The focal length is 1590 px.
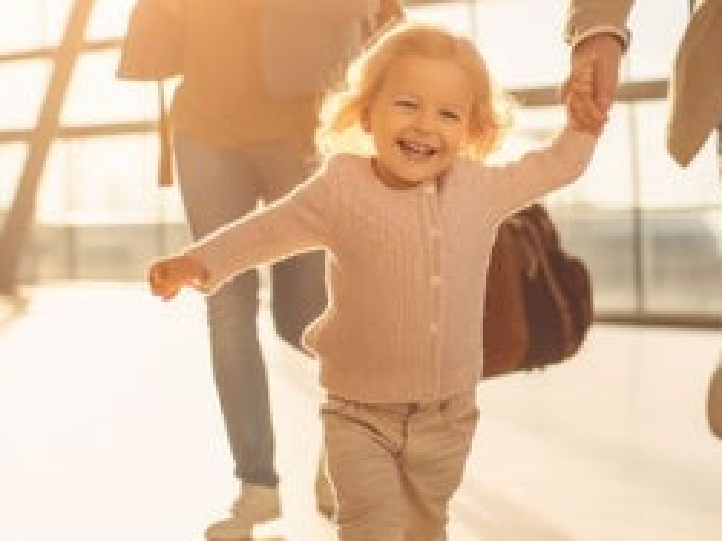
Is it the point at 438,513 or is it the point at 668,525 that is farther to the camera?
the point at 668,525

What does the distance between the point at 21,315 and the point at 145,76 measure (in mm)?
10472

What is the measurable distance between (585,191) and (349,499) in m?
9.74

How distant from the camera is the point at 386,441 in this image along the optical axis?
7.81 ft

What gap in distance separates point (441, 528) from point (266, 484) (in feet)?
4.26

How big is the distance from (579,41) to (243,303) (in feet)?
4.75

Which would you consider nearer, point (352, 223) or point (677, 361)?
point (352, 223)

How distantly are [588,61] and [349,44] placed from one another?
1234 mm

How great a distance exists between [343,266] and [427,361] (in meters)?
0.19

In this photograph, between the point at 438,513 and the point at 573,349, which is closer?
the point at 438,513

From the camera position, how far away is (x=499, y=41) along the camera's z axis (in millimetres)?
12153

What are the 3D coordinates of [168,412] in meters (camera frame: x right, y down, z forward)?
(-0.74, 0.55, 6.45)

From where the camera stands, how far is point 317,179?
234 cm

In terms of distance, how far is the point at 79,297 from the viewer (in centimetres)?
1632

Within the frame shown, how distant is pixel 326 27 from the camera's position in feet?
11.5

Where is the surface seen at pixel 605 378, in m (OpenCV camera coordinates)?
(1.16, 0.52, 7.56)

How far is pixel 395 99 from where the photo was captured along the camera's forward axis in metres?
2.30

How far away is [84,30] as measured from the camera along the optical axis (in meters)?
16.7

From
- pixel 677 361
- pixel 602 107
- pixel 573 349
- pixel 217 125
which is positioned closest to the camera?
pixel 602 107

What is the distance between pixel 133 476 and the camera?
482cm

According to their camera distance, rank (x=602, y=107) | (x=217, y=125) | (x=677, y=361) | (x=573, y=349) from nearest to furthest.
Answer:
(x=602, y=107) → (x=573, y=349) → (x=217, y=125) → (x=677, y=361)

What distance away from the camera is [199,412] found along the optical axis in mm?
6431

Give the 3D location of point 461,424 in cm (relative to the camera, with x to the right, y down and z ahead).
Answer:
(15, 23, 243)
